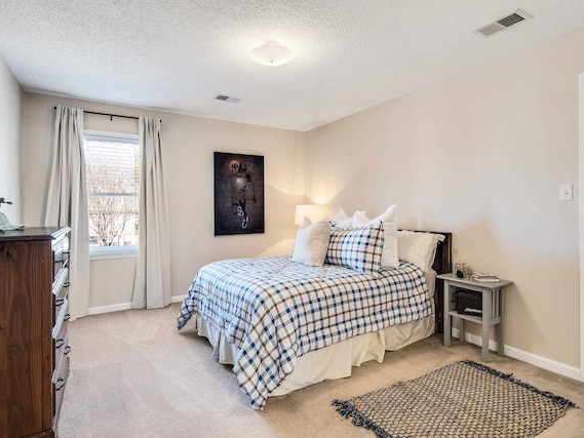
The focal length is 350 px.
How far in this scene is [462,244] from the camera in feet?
10.6

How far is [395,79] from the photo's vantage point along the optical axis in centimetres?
336

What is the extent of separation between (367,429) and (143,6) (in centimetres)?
281

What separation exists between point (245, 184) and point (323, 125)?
1.41 meters

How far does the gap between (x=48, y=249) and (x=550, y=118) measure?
3324mm

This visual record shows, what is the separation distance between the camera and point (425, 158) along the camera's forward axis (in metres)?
3.57

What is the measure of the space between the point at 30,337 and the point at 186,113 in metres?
3.54

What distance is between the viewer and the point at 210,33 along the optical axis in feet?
8.24

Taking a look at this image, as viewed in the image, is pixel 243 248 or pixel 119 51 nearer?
pixel 119 51

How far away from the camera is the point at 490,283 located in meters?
2.76

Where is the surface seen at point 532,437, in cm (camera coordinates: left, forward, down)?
(-125, 180, 114)

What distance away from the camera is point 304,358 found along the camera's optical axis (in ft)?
7.76

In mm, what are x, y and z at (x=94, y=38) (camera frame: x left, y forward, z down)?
(1438, 2627, -1321)

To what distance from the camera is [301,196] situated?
557cm

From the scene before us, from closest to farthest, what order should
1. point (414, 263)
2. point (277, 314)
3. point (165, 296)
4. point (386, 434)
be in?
point (386, 434)
point (277, 314)
point (414, 263)
point (165, 296)

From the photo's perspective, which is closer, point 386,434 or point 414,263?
point 386,434

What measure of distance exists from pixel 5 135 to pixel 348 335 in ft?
10.8

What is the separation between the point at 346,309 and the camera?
101 inches

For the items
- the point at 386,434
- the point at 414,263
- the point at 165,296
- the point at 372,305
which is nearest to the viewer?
the point at 386,434

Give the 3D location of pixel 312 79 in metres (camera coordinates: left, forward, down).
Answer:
(-0.20, 3.37, -1.33)

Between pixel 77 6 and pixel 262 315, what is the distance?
88.2 inches

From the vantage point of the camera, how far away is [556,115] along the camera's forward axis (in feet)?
8.36

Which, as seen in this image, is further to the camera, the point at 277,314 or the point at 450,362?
the point at 450,362
